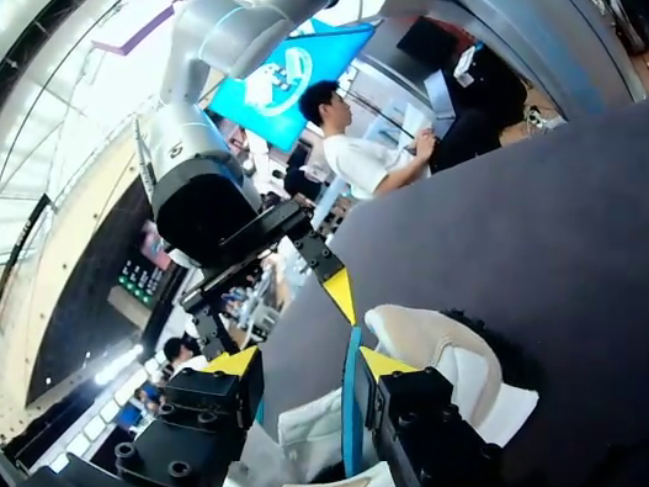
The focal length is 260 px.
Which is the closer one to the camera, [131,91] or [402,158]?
[402,158]

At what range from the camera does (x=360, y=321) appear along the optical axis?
1.363ft

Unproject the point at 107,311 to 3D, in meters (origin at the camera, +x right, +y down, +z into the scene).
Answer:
(-5.474, 1.698, 4.751)

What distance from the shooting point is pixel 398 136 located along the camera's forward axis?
2.433 m

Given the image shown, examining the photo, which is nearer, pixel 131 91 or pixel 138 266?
pixel 131 91

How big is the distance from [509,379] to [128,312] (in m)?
7.352

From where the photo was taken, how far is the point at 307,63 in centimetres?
132.0

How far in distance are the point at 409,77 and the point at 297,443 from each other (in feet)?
5.996

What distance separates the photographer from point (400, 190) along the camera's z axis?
0.616 metres

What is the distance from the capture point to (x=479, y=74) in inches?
51.23

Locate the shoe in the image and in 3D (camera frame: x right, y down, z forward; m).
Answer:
[459, 369], at (0.070, 0.063, 0.109)

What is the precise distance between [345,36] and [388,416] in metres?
1.785

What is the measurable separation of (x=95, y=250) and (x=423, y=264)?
6.962 metres

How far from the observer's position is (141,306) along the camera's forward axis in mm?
5425

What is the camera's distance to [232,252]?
20.6cm

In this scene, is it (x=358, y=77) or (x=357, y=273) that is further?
(x=358, y=77)

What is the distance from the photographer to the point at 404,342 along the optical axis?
0.114m

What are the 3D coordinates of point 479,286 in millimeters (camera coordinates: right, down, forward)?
(153, 41, 221)
